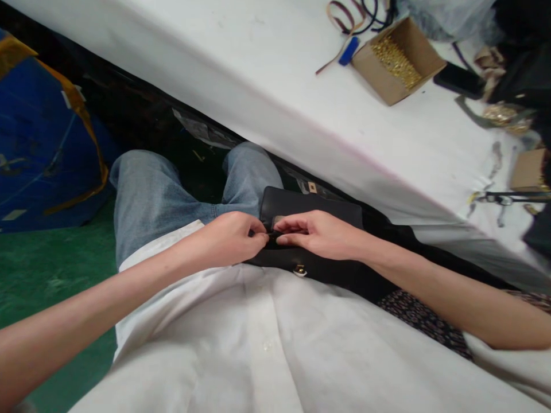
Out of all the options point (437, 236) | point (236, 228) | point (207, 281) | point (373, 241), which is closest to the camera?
point (236, 228)

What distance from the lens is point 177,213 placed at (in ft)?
1.210

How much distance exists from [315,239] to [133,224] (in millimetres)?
338

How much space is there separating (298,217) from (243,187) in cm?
18.4

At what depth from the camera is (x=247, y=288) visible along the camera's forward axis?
0.264 metres

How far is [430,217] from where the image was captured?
0.515 metres

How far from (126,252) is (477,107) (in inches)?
35.82

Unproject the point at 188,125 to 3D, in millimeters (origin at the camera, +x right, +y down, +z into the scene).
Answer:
(-448, -548, 861)

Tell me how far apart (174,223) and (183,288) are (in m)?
0.170

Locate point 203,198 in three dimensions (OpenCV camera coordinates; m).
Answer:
(-0.413, -0.067, 0.980)

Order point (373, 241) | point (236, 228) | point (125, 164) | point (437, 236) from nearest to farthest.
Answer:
1. point (236, 228)
2. point (373, 241)
3. point (125, 164)
4. point (437, 236)

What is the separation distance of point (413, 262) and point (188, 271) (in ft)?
0.853

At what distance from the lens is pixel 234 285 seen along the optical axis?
270 mm

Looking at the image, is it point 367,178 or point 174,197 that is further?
point 367,178

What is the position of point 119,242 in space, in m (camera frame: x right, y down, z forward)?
(-0.309, 0.094, 0.322)

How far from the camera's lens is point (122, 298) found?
14.2 cm

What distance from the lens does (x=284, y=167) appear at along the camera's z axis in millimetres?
1062

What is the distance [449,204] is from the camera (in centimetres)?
46.1

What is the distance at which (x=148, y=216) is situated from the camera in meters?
0.334

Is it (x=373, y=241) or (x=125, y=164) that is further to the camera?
(x=125, y=164)

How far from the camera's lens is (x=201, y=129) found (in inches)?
34.89

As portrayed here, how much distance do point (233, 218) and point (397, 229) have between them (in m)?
1.395

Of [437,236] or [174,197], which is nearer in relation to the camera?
[174,197]
